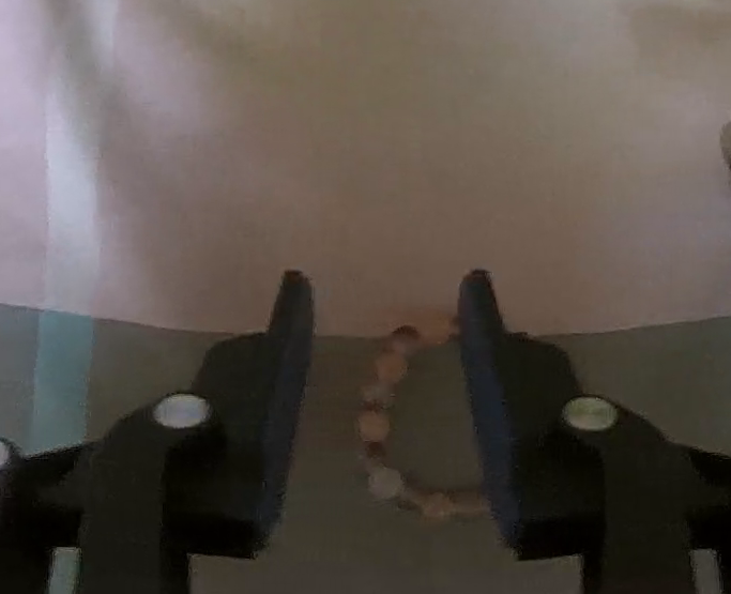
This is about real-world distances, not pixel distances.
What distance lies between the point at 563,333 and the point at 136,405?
0.109 meters

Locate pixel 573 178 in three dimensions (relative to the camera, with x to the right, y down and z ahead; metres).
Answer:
(0.056, -0.030, 0.169)

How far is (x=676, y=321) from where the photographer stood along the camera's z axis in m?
0.172

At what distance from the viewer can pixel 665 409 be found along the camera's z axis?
0.563 feet

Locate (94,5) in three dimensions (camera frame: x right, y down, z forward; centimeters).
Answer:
(-7.4, -7.4, 15.4)

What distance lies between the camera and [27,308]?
15.3cm

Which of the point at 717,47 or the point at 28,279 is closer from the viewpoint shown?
the point at 28,279

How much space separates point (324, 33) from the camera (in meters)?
0.161

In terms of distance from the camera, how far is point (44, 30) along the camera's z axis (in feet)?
0.499

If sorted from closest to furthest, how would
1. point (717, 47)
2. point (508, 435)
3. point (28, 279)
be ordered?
point (508, 435)
point (28, 279)
point (717, 47)

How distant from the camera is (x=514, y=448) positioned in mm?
81

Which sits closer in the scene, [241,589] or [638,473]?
[638,473]

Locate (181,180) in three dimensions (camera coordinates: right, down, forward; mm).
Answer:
(-46, -28, 157)

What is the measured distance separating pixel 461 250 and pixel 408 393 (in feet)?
0.126

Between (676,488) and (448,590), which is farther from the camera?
(448,590)

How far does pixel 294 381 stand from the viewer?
10.3 centimetres

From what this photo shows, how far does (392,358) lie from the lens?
0.535ft

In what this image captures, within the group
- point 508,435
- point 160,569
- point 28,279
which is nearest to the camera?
point 160,569

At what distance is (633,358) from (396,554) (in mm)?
81

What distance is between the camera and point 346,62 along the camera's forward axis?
0.162 meters

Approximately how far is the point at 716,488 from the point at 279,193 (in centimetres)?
12.0

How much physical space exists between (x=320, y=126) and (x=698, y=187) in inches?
4.34

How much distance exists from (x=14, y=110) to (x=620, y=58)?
0.558 feet
